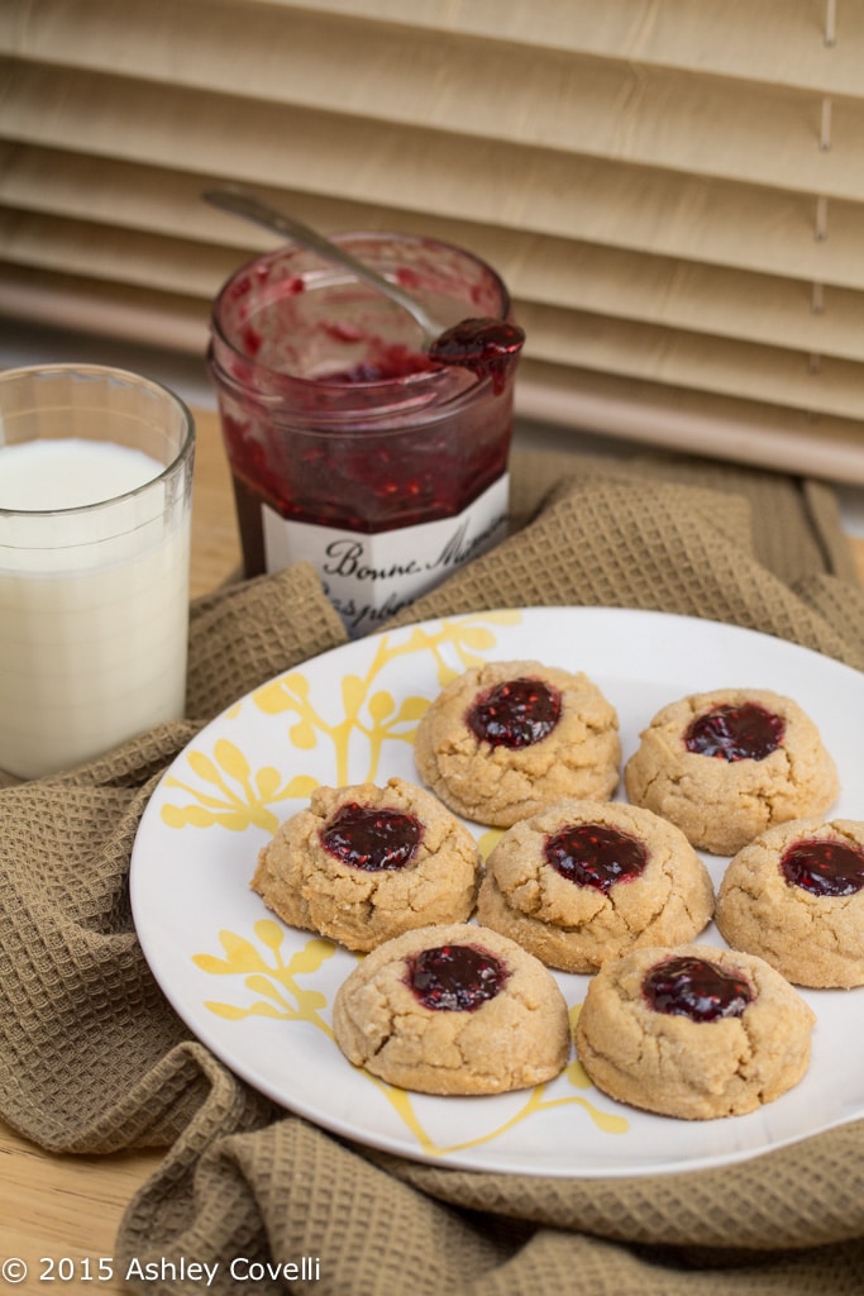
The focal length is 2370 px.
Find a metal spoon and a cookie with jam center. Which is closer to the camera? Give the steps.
Metal spoon: at (438, 341), depth ≈ 62.4 cm
Cookie with jam center: at (693, 1030), depth ≈ 49.8 cm
Depths: 49.8 < 62.4
Closer: cookie with jam center
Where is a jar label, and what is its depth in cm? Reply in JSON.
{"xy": [386, 556], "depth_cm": 62.9}
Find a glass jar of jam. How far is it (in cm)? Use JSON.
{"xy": [361, 420], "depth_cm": 60.9}
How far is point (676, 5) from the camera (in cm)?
64.1
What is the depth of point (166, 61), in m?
0.699
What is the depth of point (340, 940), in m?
0.539
